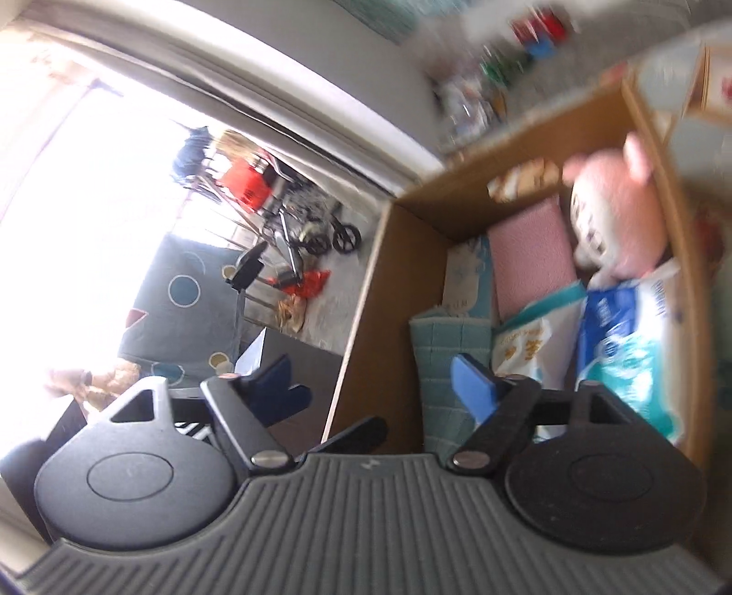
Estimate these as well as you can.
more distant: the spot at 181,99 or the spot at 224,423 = The spot at 181,99
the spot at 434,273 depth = 0.424 meters
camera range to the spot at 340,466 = 0.055 meters
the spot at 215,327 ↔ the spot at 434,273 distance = 2.094 meters
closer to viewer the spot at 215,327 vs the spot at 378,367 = The spot at 378,367
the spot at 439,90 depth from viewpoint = 1.565 meters
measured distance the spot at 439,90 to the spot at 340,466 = 1.852 meters
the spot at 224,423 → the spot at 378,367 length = 0.289 meters
